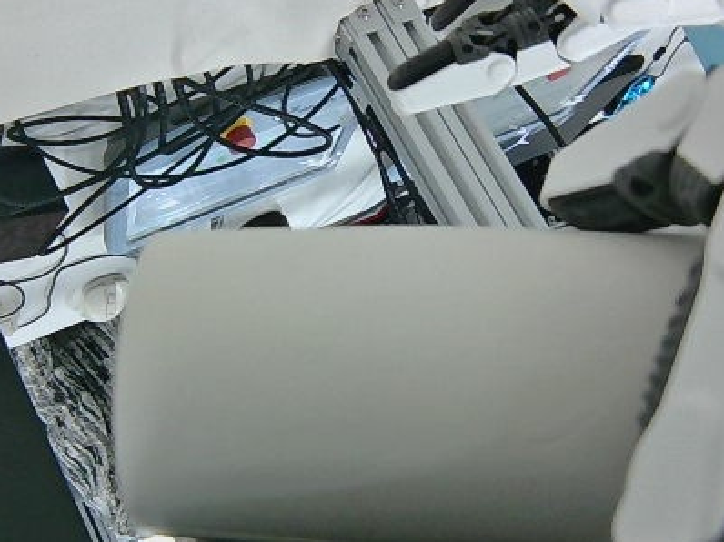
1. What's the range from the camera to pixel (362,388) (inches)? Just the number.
4.0
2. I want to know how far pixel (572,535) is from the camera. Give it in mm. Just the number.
103
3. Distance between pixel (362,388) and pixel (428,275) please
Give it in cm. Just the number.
1.8
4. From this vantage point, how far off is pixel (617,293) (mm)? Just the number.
109
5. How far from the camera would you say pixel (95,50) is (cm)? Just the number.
51.1
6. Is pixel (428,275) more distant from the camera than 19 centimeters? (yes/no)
No.
